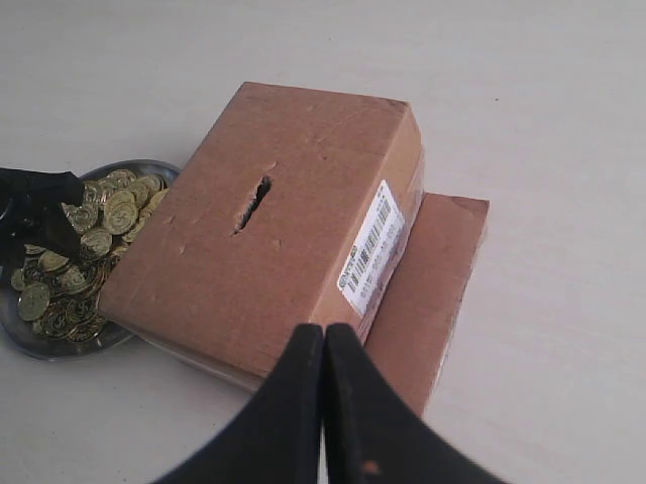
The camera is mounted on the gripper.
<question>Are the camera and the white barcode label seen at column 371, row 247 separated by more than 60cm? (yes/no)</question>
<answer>no</answer>
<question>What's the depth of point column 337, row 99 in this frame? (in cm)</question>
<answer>around 33.8cm</answer>
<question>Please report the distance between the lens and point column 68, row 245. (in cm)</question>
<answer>around 42.0cm</answer>
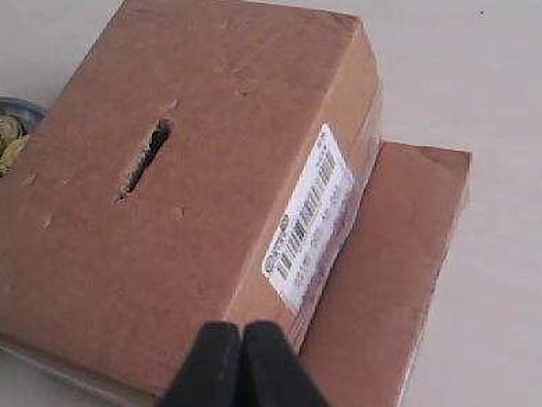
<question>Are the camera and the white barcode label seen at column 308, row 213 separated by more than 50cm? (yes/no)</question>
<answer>no</answer>
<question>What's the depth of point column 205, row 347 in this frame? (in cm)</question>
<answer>around 10.4cm</answer>
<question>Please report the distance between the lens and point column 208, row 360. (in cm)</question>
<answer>around 10.0cm</answer>
